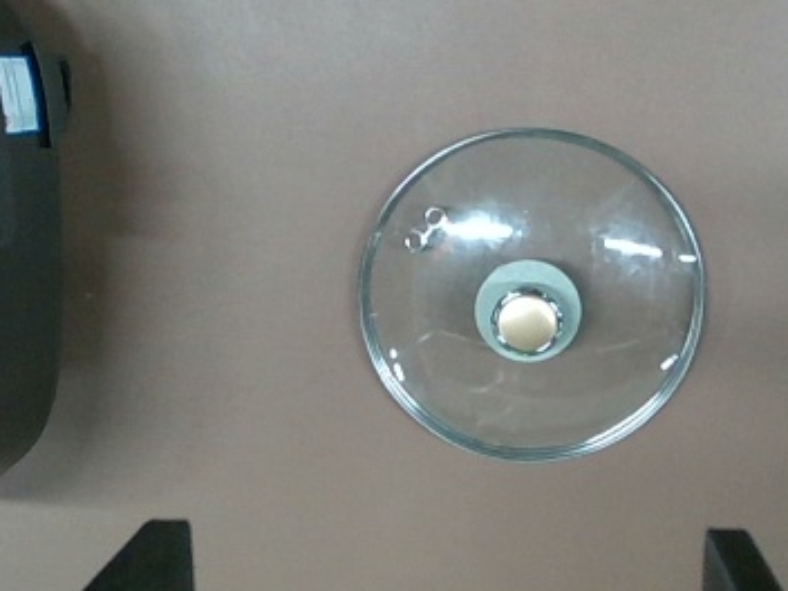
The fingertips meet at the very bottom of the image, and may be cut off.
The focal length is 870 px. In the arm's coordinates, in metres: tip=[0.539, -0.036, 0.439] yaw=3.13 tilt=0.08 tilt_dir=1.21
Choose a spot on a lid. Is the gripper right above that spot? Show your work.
Lid: at (533, 271)
Where the gripper would land: (506, 233)
Offset right in the picture ≈ 0.018 m
Offset up in the picture ≈ -0.022 m
Picture right, in the arm's axes = (cos(yaw), sin(yaw)) = (cos(3.13), sin(3.13)) = (-1.000, 0.012)
Picture up, in the arm's axes = (-sin(yaw), cos(yaw)) = (-0.012, -1.000)
Move = offset right * picture right + offset up * picture up = 0.018 * (-1.000, 0.012) + (-0.022) * (-0.012, -1.000) = (-0.018, 0.022) m
Target = tip + move = (0.539, -0.036) + (-0.018, 0.022) = (0.521, -0.014) m
Distance to move = sqrt((-0.018)^2 + 0.022^2) = 0.028 m
Lined up (within 0.02 m)? 0.028 >= 0.02, so no
